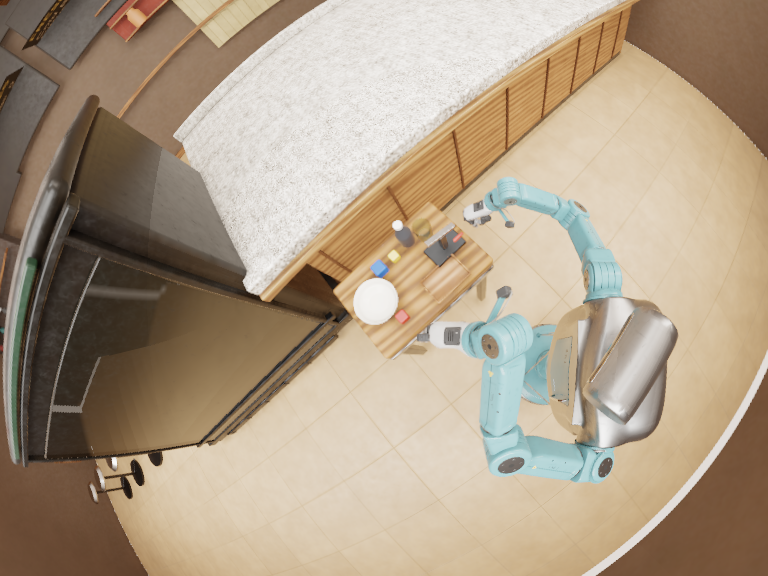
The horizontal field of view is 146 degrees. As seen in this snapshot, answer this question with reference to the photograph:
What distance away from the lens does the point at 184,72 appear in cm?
278.6

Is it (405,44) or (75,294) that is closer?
(75,294)

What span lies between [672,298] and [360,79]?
2.410 metres

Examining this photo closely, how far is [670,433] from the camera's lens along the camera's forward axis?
1.233m

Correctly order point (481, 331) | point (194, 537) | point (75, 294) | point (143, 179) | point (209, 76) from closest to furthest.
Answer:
1. point (481, 331)
2. point (75, 294)
3. point (143, 179)
4. point (194, 537)
5. point (209, 76)

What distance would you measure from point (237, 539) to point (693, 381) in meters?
4.185

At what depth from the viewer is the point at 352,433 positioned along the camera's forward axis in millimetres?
1970

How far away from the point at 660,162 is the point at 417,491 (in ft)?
10.554

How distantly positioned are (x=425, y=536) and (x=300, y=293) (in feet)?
6.177

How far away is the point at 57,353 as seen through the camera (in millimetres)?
609

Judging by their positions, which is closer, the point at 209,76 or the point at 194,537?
the point at 194,537

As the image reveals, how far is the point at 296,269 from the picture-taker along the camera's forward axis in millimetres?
1171

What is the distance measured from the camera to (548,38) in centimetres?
95.9

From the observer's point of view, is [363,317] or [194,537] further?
[194,537]

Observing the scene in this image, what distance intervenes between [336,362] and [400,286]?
3.644ft

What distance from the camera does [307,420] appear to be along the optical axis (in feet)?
6.880

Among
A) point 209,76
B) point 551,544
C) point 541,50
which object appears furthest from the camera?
point 209,76

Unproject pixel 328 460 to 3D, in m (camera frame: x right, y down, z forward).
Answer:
(-0.414, 1.286, 1.974)

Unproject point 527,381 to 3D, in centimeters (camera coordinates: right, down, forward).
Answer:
(78.2, 51.0, 146.5)

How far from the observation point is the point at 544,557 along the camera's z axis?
130.4 cm

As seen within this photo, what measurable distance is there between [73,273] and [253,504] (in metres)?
2.540

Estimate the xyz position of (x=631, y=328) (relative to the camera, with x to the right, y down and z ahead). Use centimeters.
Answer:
(44.4, 7.3, 41.1)

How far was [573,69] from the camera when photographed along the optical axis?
1.653m
